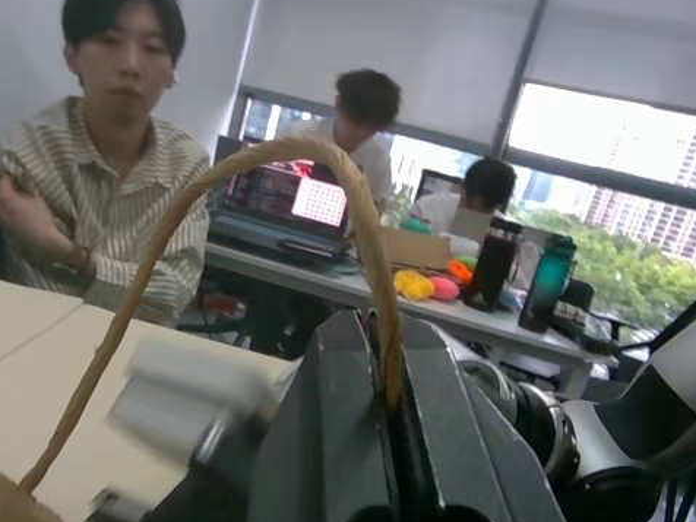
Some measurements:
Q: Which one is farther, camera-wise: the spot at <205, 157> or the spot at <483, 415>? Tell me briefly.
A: The spot at <205, 157> is deeper.
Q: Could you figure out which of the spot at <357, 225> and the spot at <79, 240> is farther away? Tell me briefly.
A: The spot at <79, 240> is the more distant one.
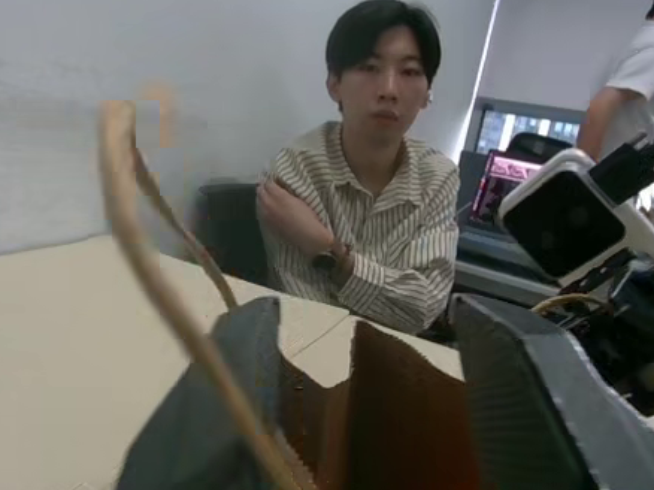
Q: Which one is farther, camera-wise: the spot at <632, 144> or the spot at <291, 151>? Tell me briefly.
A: The spot at <291, 151> is deeper.
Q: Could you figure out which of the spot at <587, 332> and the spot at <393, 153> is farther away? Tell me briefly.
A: The spot at <393, 153> is the more distant one.
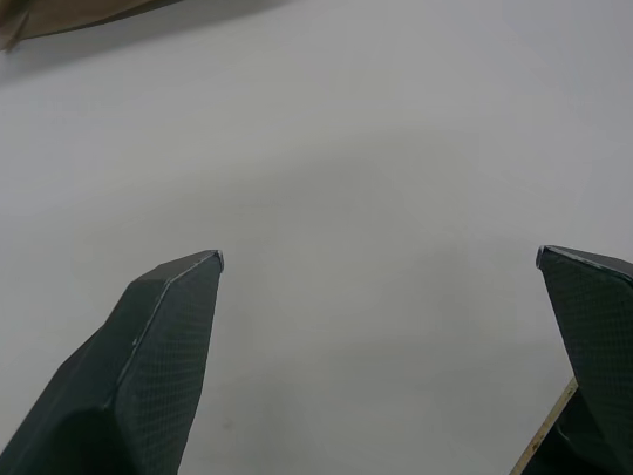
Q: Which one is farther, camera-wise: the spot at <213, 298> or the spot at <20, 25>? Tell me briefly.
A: The spot at <20, 25> is deeper.
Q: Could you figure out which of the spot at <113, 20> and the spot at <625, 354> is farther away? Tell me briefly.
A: The spot at <113, 20> is the more distant one.
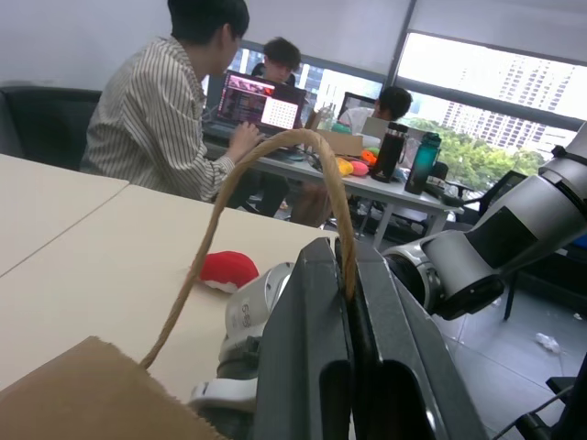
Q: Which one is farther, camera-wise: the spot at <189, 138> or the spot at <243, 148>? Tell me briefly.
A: The spot at <243, 148> is deeper.
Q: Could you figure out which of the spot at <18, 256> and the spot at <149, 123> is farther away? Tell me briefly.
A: The spot at <149, 123> is the more distant one.
